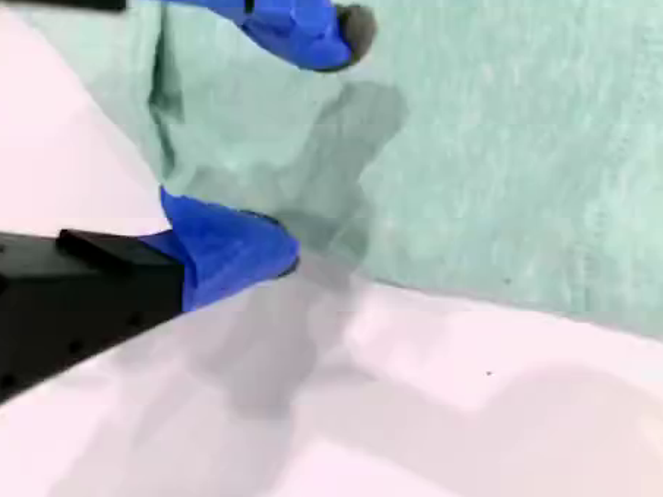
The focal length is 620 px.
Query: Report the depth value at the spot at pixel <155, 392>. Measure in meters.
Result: It's about 0.185 meters away.
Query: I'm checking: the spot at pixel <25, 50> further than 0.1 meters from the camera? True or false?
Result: true
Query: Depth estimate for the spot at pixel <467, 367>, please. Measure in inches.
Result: The depth is 5.3 inches.
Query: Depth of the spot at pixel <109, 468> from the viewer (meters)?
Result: Around 0.191 meters.
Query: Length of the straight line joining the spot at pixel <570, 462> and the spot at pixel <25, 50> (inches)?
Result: About 8.8 inches.
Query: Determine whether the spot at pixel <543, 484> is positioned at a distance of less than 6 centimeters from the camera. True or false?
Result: false
